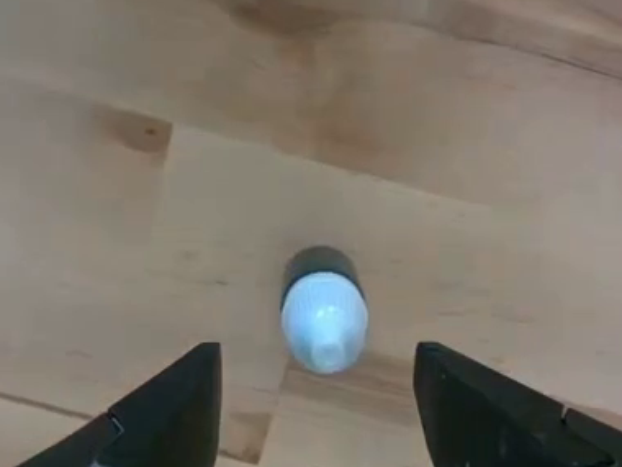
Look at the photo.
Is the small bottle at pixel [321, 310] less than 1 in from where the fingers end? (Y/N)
Y.

